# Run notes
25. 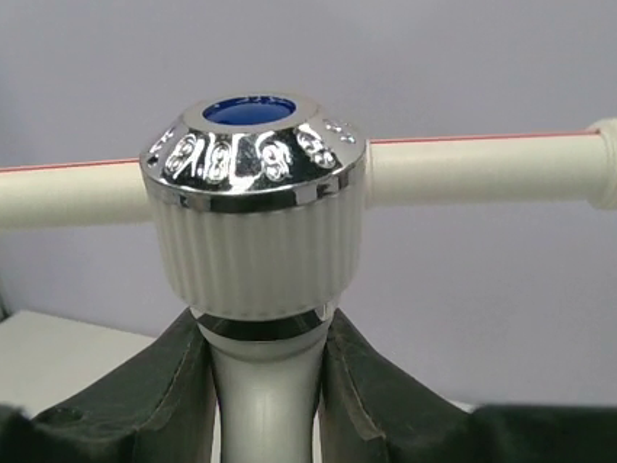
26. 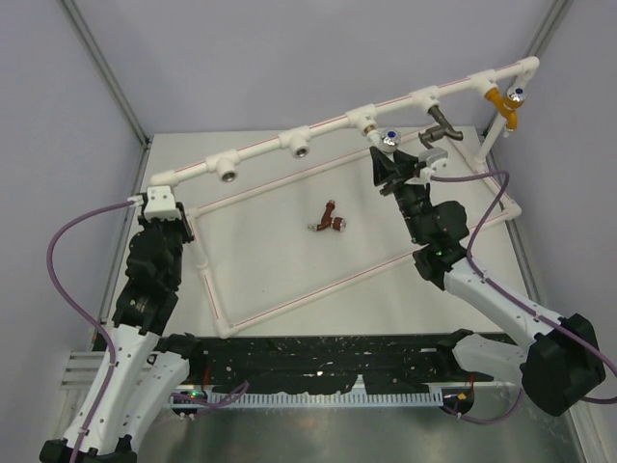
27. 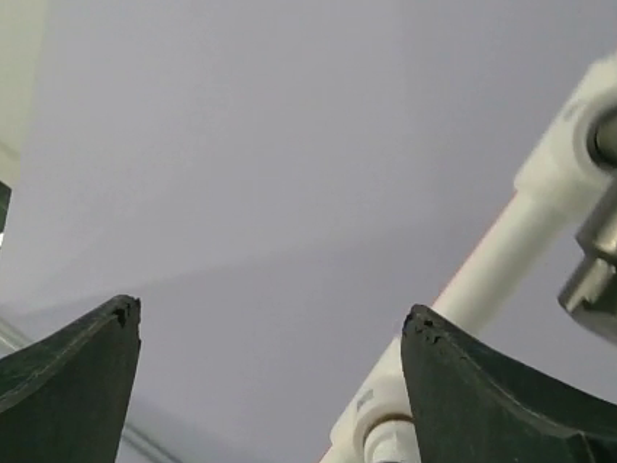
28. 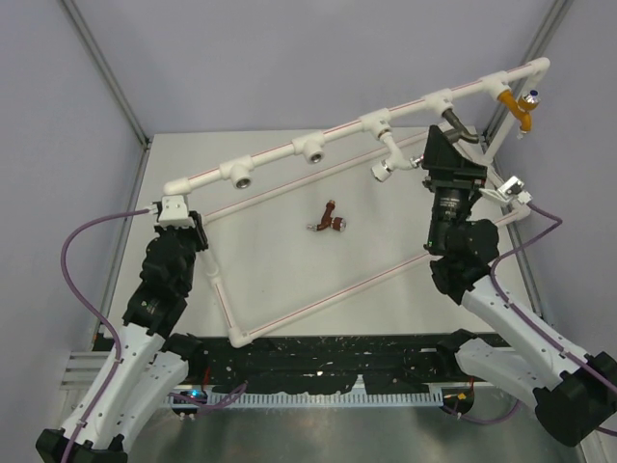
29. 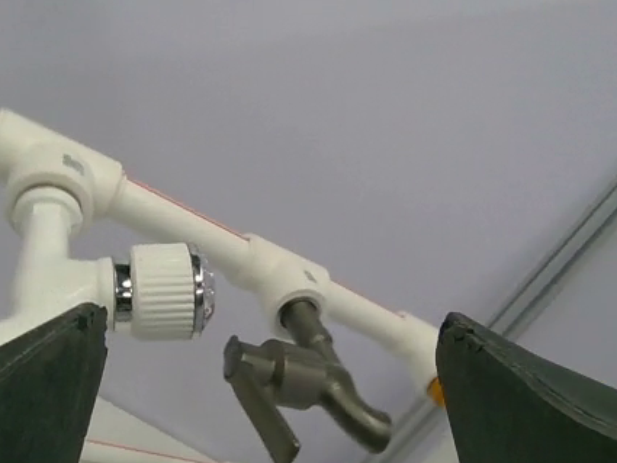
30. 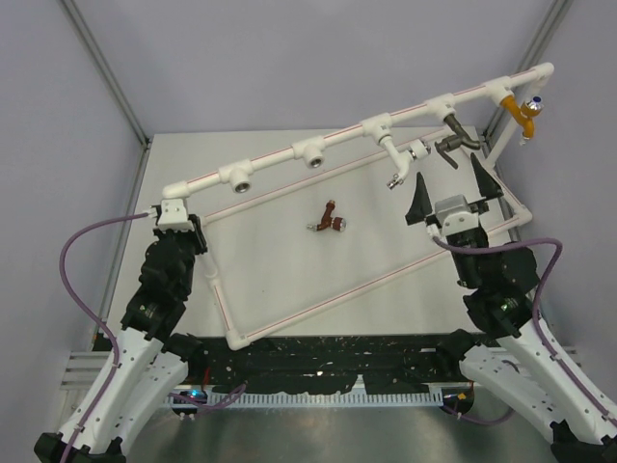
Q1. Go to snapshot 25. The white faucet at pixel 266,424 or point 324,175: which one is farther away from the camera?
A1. The white faucet at pixel 266,424

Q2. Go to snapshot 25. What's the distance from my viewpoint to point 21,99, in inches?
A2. ~27.7in

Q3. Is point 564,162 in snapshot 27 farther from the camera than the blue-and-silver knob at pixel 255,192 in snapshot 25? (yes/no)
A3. Yes

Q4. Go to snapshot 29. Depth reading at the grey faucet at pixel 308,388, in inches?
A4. ~9.7in

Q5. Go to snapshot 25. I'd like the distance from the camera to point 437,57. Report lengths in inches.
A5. ~20.0in

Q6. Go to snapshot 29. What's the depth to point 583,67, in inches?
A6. ~24.6in

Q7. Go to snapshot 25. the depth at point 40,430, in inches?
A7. ~1.6in

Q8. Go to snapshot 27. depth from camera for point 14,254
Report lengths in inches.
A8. ~35.3in

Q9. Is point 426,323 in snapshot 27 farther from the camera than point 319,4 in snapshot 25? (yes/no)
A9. No

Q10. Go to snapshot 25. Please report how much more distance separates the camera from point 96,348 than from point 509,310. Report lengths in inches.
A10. ~7.6in

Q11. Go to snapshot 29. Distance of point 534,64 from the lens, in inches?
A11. ~24.5in

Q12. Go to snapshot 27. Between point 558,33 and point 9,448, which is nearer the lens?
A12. Point 9,448

